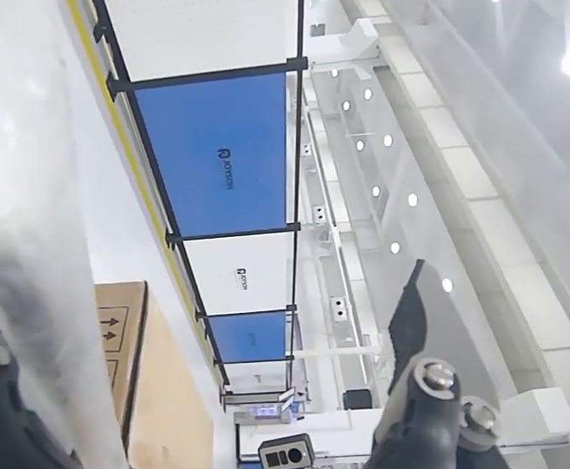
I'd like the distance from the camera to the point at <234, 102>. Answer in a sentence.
That's 8.3 feet.

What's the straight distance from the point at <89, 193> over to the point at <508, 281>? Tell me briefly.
22.3 feet or so.

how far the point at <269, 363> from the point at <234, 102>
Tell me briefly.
Somewhere around 13.8 feet.

